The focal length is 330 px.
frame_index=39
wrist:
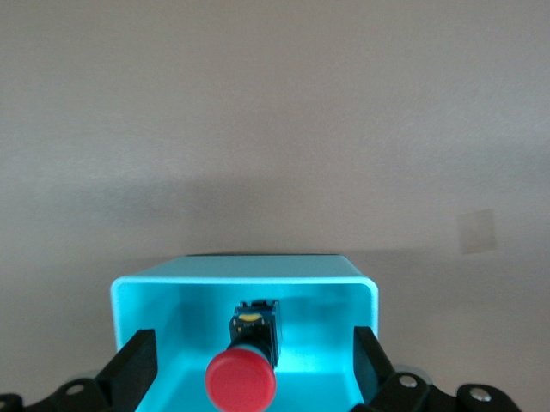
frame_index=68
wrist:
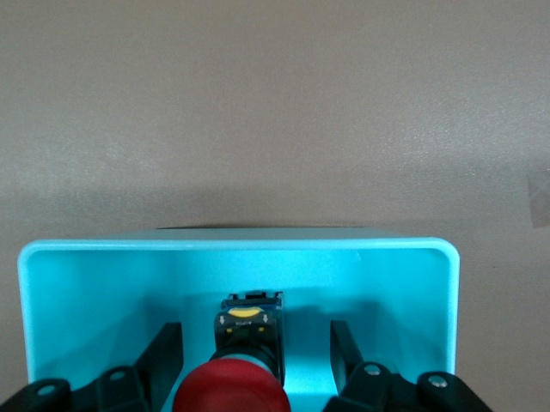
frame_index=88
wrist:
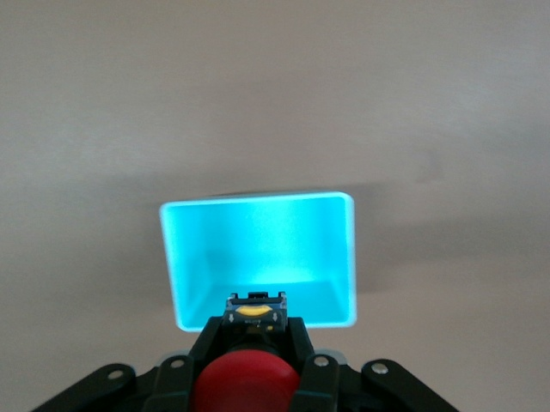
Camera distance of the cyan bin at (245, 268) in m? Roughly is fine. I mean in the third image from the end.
0.20 m
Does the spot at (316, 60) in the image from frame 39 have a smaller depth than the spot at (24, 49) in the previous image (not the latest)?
no
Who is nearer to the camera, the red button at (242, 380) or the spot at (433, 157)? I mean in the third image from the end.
the red button at (242, 380)
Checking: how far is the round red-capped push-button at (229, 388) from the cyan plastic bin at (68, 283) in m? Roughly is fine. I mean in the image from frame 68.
0.07 m
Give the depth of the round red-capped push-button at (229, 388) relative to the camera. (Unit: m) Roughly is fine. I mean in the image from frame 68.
0.10 m
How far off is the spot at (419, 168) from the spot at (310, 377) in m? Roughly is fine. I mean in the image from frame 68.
0.13 m
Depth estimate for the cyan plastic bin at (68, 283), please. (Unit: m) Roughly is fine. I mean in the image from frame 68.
0.12 m
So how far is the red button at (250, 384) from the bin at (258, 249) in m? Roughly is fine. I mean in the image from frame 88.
0.22 m
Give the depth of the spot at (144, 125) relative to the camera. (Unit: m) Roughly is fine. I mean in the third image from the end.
0.24 m
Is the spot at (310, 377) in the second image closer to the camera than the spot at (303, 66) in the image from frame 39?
yes
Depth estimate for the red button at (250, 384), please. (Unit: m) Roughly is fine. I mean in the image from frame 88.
0.10 m
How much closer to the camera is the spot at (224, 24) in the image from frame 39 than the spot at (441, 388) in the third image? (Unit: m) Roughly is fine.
0.12 m
